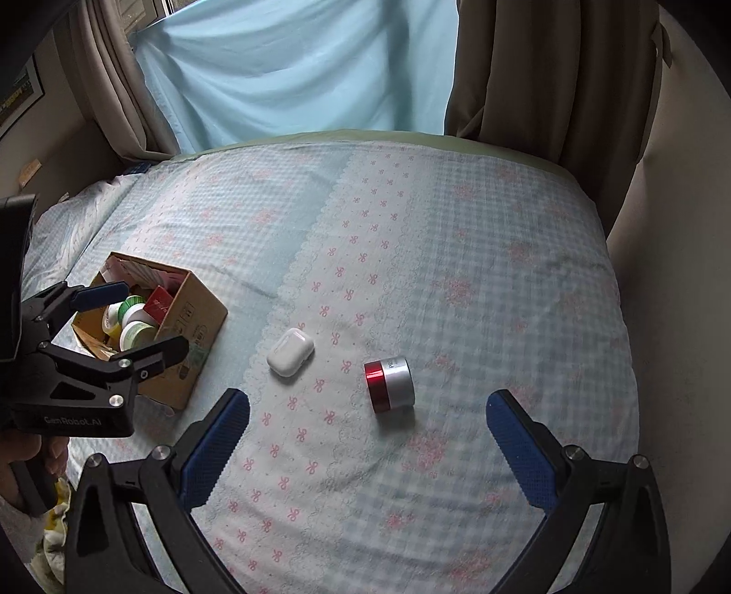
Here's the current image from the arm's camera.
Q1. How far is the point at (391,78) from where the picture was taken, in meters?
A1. About 0.603 meters.

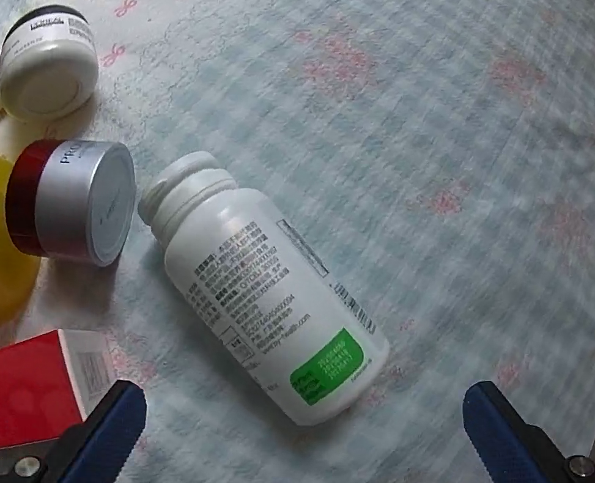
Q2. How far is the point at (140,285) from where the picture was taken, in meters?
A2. About 0.157 meters.

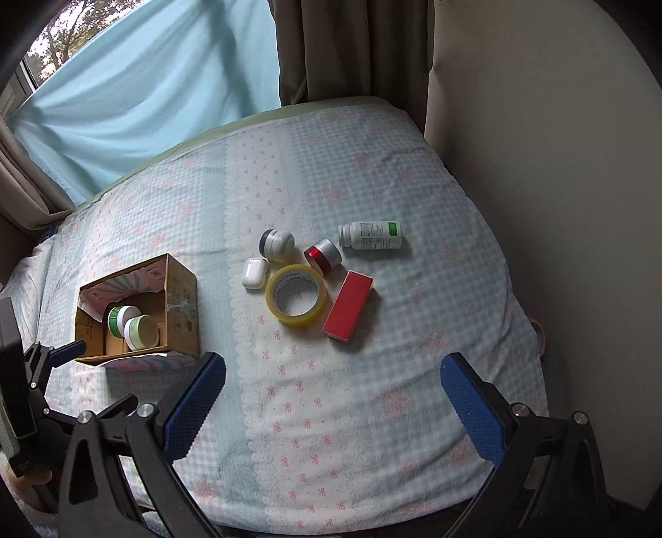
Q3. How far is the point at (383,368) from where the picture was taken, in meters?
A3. About 0.361 meters.

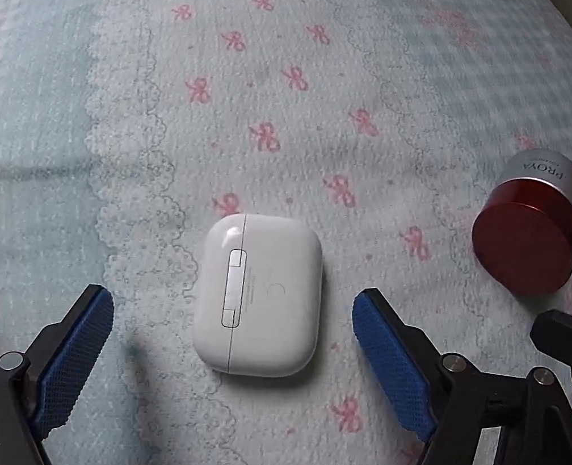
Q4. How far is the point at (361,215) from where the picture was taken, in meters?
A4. About 0.143 meters.

